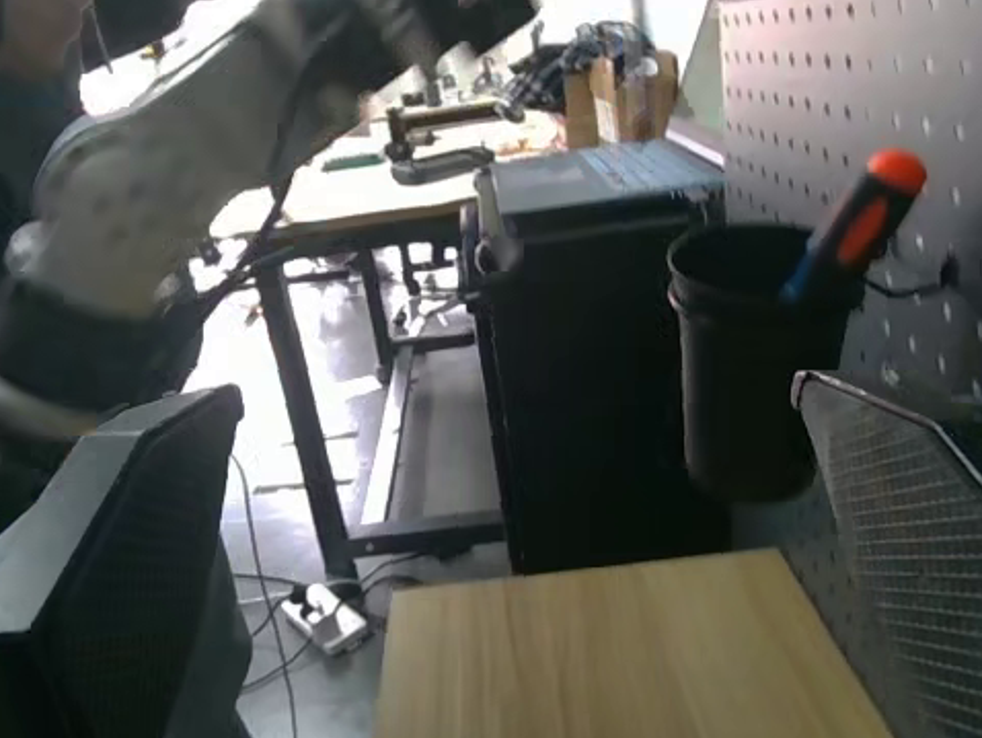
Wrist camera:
How much jaw opening does the screwdriver located at (861,223) require? Round it. -> 2 centimeters
I'd like the real length of the screwdriver located at (861,223), please. Round it. -> 7 centimeters
Guess how far the screwdriver located at (861,223) is from the lens. Round it. -> 30 centimeters
